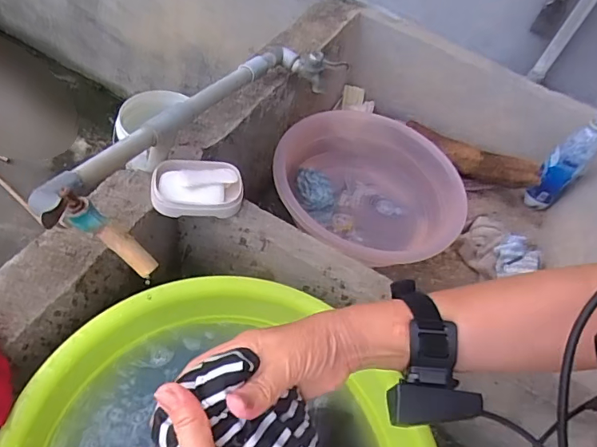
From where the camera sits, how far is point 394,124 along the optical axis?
1147 mm

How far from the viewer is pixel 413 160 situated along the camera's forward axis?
1.140 metres

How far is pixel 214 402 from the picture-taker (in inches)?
13.17

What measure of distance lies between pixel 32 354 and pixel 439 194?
85.8 cm

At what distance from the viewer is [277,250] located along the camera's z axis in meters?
0.656

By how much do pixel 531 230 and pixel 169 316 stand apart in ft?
2.871

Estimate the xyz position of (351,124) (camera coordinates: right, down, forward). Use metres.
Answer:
(0.125, -0.238, 1.119)

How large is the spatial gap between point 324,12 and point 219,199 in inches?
33.42

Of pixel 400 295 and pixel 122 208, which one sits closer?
pixel 400 295

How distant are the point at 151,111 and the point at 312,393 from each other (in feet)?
5.477

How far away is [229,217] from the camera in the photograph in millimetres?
663

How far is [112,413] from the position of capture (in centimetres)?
53.3

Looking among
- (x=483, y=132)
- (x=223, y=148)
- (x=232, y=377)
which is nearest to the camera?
(x=232, y=377)

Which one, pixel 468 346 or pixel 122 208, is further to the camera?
pixel 122 208

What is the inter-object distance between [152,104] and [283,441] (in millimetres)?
1743

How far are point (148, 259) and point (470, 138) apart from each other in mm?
1023

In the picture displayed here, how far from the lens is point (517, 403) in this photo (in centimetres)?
60.6

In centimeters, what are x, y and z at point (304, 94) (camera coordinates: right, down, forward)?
(1.2, -29.5, 106.4)

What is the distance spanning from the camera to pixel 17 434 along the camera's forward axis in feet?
1.512

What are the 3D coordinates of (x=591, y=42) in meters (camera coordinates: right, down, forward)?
(0.658, -0.408, 1.073)

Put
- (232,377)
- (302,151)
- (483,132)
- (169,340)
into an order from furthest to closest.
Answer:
1. (483,132)
2. (302,151)
3. (169,340)
4. (232,377)

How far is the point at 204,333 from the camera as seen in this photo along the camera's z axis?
61.3 cm

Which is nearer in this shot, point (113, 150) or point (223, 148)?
point (113, 150)
